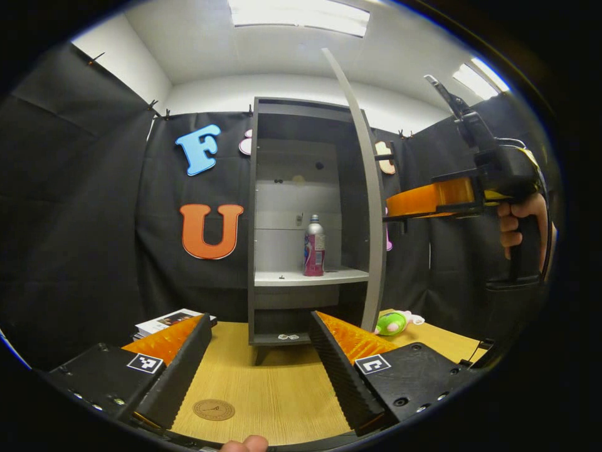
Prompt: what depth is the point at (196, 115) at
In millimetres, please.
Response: Around 947 millimetres.

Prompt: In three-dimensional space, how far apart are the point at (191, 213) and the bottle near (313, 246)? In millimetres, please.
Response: Around 617 millimetres.

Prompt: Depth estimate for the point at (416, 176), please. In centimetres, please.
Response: Around 126.7 centimetres.

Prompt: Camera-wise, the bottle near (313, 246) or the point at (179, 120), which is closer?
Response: The bottle near (313, 246).

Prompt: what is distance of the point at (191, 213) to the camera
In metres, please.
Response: Around 0.823 metres.

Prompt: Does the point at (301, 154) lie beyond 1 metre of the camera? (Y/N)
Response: N.

